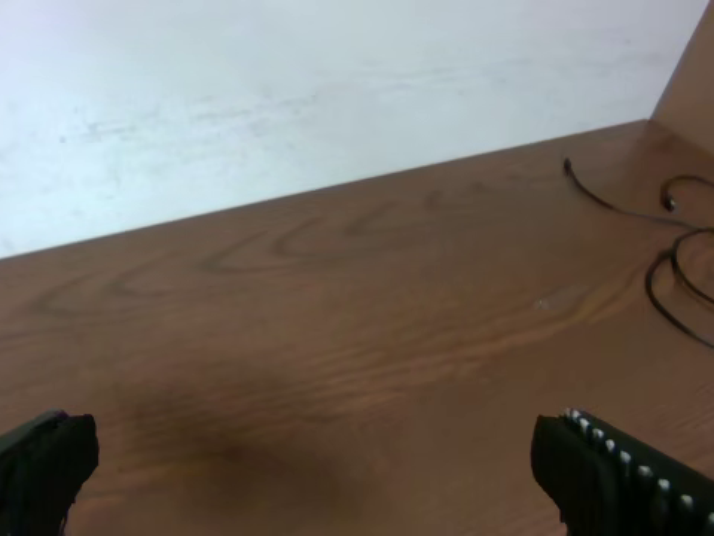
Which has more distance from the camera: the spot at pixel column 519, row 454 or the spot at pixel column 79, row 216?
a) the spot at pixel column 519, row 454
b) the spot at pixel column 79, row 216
b
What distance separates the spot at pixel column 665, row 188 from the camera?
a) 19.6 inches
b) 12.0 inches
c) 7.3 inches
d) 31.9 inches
d
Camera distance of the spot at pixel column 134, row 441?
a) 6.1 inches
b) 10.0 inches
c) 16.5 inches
c
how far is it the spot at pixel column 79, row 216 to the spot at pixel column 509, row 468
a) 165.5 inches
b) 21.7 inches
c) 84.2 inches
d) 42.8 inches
b
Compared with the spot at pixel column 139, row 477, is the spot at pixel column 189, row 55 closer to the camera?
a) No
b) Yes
a
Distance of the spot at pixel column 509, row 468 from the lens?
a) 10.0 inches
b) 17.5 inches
b
